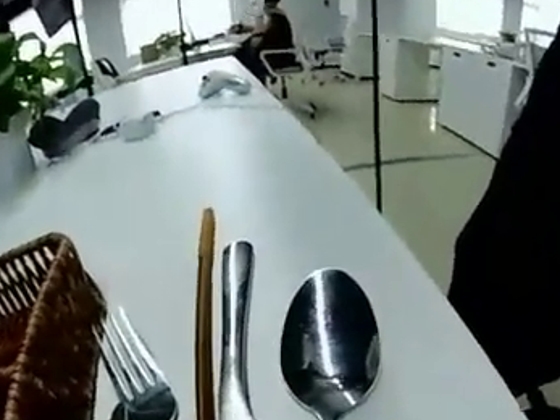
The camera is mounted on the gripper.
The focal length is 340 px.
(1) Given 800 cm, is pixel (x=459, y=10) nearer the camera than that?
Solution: Yes.
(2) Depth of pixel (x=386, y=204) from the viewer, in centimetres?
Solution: Depth: 160.1 cm.
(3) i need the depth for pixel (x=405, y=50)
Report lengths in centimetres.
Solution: Around 280.2 cm.
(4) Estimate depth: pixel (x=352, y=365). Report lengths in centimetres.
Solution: It's about 12.5 cm away.
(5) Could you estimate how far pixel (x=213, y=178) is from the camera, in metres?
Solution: That's 0.321 m.
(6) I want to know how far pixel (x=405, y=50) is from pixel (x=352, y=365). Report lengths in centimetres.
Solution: Straight line: 329.5 cm.
